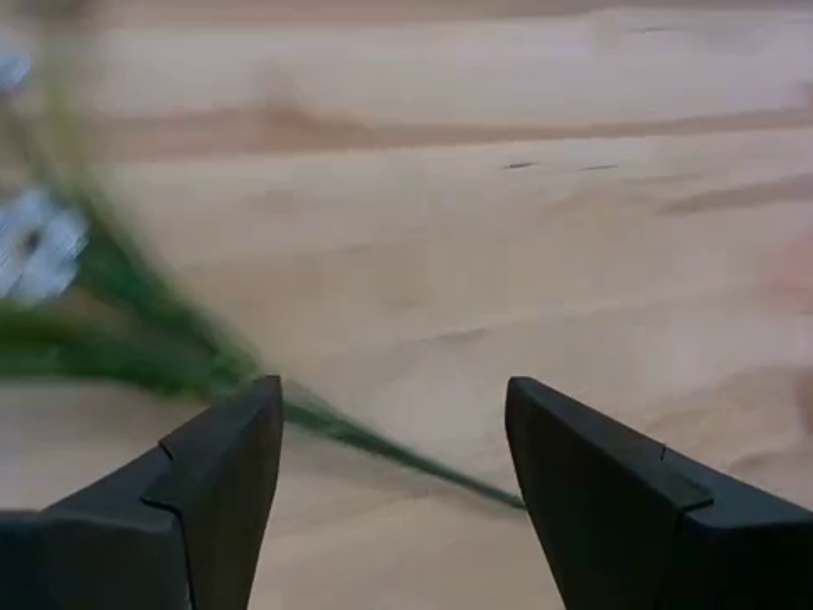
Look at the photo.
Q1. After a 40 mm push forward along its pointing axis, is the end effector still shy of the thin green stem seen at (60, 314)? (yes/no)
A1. yes

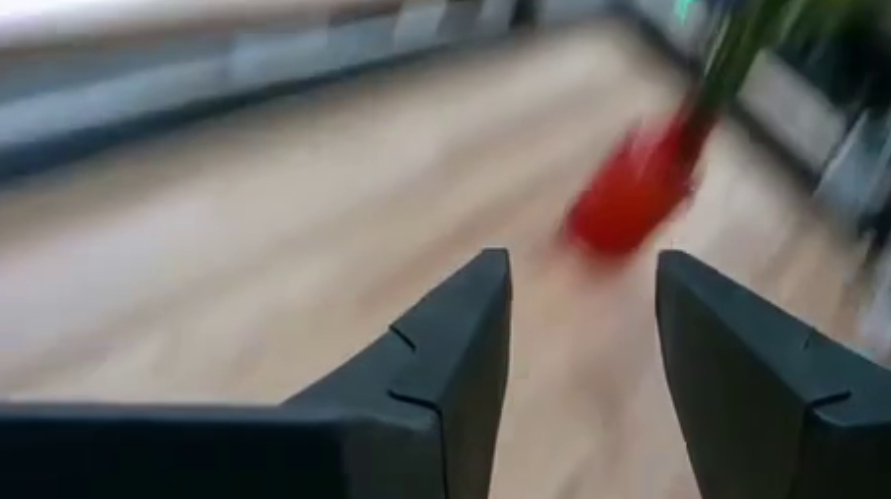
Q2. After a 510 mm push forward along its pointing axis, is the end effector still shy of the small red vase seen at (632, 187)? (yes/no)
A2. no

